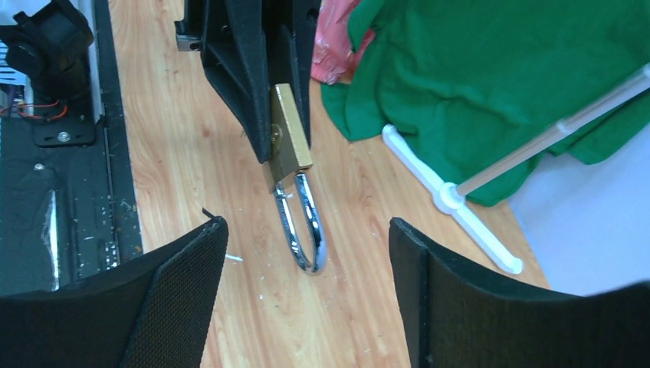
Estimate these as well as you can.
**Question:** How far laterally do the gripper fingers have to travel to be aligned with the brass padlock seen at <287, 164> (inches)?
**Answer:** Left 0.5 inches

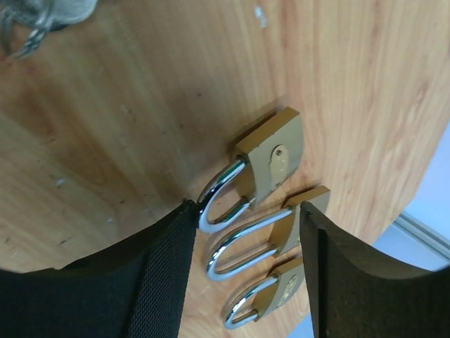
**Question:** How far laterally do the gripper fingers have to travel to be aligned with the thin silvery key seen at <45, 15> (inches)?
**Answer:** Left 1.9 inches

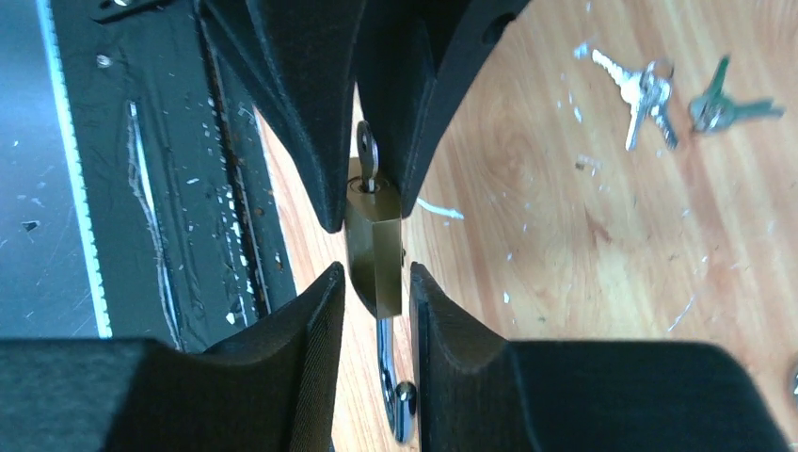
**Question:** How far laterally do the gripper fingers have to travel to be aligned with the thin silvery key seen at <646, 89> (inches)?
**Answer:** Right 6.4 inches

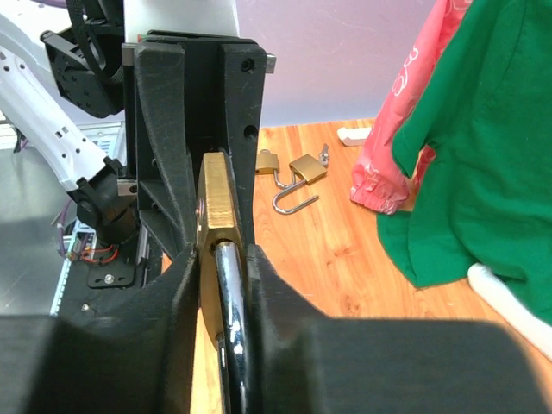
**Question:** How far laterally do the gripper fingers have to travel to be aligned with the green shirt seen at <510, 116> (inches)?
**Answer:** Right 11.5 inches

